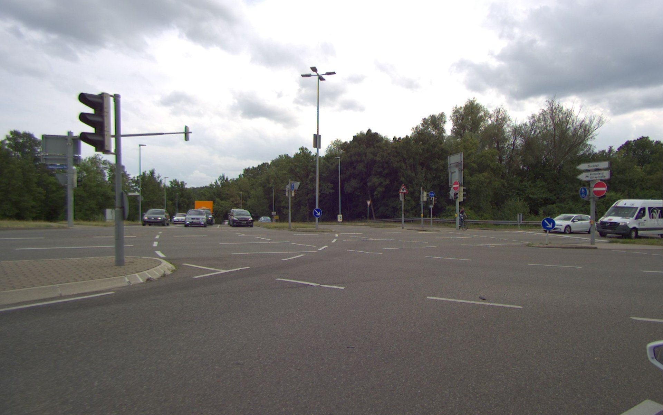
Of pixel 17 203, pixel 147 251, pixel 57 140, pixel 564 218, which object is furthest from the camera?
pixel 17 203

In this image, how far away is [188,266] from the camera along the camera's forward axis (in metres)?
7.66

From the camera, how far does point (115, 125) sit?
281 inches

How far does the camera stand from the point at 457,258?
1043 cm

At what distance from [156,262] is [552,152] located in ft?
195

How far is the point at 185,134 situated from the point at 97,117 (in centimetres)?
1588

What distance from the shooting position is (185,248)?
10.8 metres

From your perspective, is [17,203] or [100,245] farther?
[17,203]

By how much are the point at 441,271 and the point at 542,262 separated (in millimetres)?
4224

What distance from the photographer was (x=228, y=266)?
778cm

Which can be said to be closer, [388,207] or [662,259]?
[662,259]

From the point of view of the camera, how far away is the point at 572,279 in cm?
744

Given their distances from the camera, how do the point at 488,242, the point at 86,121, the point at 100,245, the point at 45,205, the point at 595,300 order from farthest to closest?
the point at 45,205 → the point at 488,242 → the point at 100,245 → the point at 86,121 → the point at 595,300

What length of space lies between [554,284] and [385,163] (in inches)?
1505

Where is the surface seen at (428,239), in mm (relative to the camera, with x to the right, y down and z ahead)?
(4749, 1412, 17099)

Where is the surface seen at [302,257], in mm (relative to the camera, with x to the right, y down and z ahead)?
(-894, 1295, 9617)

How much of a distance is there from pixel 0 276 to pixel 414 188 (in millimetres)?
40898

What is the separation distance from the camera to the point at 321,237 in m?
16.7

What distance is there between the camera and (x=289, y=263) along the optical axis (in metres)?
8.59

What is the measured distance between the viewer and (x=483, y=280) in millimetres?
7066

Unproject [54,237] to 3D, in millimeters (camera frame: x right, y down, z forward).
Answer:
(-10256, 983, 12486)

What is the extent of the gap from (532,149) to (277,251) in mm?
51915

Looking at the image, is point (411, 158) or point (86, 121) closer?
point (86, 121)
